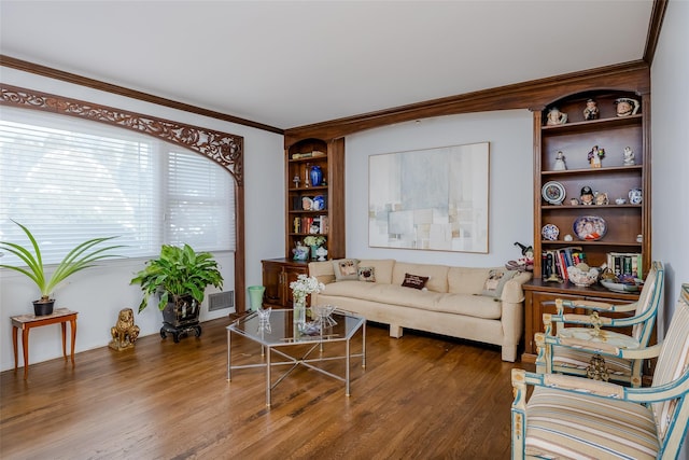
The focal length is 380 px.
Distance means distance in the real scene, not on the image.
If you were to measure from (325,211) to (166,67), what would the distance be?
110 inches

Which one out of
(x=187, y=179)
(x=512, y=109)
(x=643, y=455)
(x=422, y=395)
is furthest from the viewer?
(x=187, y=179)

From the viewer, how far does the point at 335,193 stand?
212 inches

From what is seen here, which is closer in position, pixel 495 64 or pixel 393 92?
pixel 495 64

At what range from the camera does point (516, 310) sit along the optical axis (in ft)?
11.3

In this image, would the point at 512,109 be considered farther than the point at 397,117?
No

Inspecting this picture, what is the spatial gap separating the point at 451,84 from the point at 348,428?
318 cm

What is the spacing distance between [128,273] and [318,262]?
2.17 metres

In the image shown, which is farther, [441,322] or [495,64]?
[441,322]

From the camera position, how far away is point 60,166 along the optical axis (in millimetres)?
3475

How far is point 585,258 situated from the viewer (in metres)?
3.62

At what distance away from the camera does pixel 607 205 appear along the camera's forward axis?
3.39 m

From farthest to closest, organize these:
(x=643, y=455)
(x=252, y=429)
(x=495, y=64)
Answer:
(x=495, y=64) → (x=252, y=429) → (x=643, y=455)

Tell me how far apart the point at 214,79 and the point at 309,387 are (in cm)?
291

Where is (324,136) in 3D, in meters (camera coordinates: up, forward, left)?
(1.32, 5.34, 0.28)

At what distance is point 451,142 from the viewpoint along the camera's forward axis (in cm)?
459

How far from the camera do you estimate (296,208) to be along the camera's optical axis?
5750 mm

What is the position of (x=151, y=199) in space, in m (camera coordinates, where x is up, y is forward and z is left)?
(0.33, 4.16, 2.13)

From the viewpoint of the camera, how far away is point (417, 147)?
4875 mm

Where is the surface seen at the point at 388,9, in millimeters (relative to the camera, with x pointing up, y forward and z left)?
(1402, 2398, -277)

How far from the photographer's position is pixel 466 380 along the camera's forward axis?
3.00 metres

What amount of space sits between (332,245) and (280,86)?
2.32 m

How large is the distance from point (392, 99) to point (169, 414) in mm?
3600
